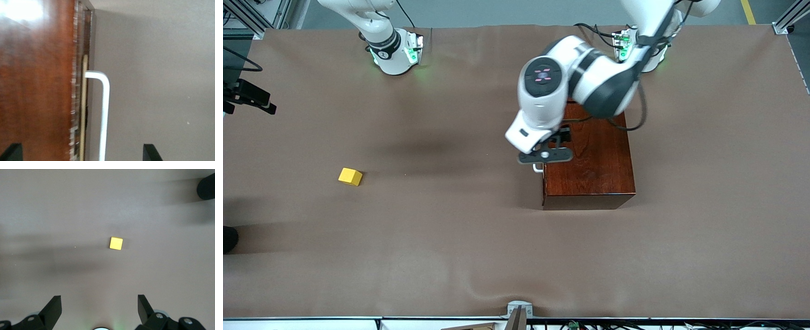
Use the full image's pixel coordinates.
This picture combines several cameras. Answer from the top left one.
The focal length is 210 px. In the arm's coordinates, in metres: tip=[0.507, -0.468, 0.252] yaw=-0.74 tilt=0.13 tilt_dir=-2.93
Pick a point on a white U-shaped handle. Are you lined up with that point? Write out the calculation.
White U-shaped handle: pixel (103, 127)
Where the gripper would land: (99, 83)
Gap right in the picture ≈ 0.012 m
Gap up in the picture ≈ -0.031 m
Picture right, in the arm's axes = (cos(yaw), sin(yaw)) = (cos(-0.74), sin(-0.74)) = (0.738, -0.674)
Picture up, in the arm's axes = (-sin(yaw), cos(yaw)) = (0.674, 0.738)
Move = gap right * picture right + gap up * picture up = 0.012 * (0.738, -0.674) + (-0.031) * (0.674, 0.738) = (-0.012, -0.031) m
New position = tip + move = (0.507, -0.468) + (-0.012, -0.031) = (0.495, -0.499) m
Length of the move = sqrt((-0.012)^2 + (-0.031)^2) = 0.033 m
Lined up (within 0.02 m)? 0.033 >= 0.02, so no
